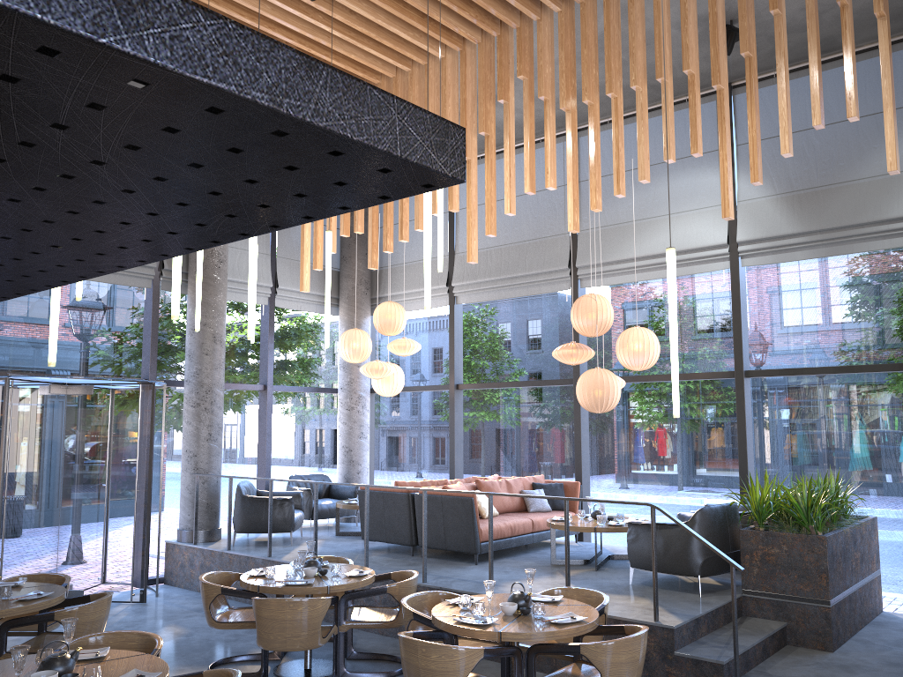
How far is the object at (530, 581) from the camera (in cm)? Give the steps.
Edge pixels: (526, 568), (530, 597)
Physical span ≈ 20.0 cm
Span in the image = √((530 - 526)² + (597 - 568)²) = 29 px
Focal length ≈ 780 px
Distance = focal length · physical span / span in the image = 780 · 20.0 / 29 = 537.9 cm
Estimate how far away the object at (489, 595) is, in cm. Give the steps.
Edge pixels: (485, 579), (490, 614)
Physical span ≈ 22.3 cm
Span in the image = √((490 - 485)² + (614 - 579)²) = 35 px
Distance = focal length · physical span / span in the image = 780 · 22.3 / 35 = 497.0 cm
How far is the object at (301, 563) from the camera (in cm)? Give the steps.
Edge pixels: (303, 549), (299, 577)
Physical span ≈ 22.4 cm
Span in the image = √((303 - 299)² + (577 - 549)²) = 28 px
Distance = focal length · physical span / span in the image = 780 · 22.4 / 28 = 624.0 cm
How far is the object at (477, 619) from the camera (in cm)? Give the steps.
Edge pixels: (453, 618), (496, 620)
Physical span ≈ 27.0 cm
Span in the image = √((496 - 453)² + (620 - 618)²) = 43 px
Distance = focal length · physical span / span in the image = 780 · 27.0 / 43 = 489.8 cm
